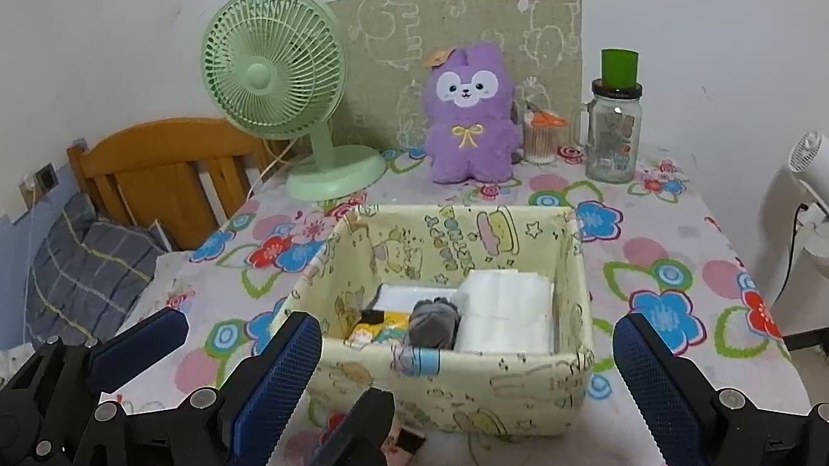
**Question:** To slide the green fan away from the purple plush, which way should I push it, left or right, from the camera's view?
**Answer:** left

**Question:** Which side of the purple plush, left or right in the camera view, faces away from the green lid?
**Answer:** left

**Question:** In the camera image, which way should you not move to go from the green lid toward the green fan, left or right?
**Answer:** right

